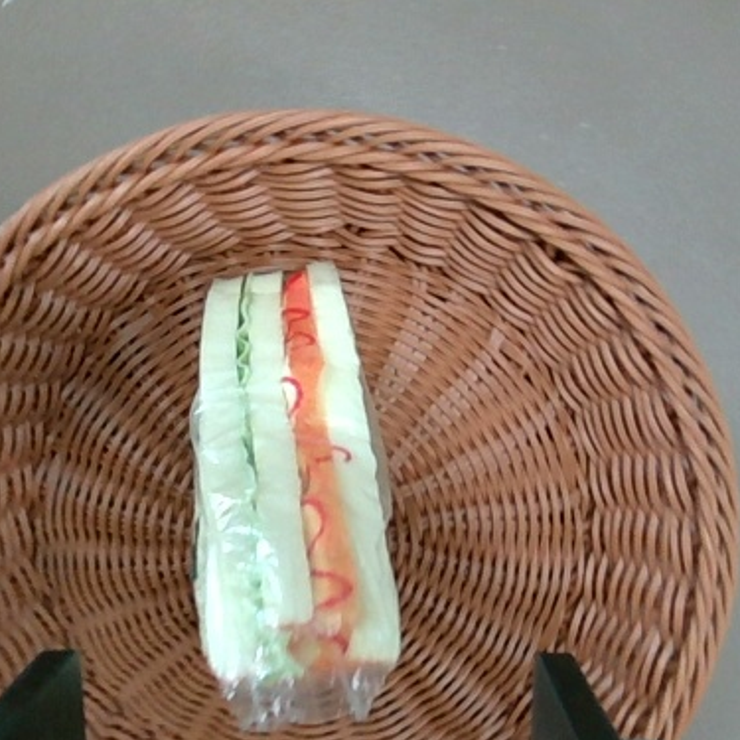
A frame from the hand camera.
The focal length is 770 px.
**Question:** The gripper should point straight at the sandwich. How far must it move in each in-plane direction?
[1] left 1.0cm, then down 2.4cm [2] left 1.0cm, then up 2.4cm
**Answer:** 2

**Question:** Fingertips to the basket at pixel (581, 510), what's the distance?
[1] 9.0cm [2] 16.8cm
**Answer:** 2

**Question:** How far past the fingertips, in the pointing direction, is the sandwich?
[1] 4.7cm [2] 2.6cm
**Answer:** 1

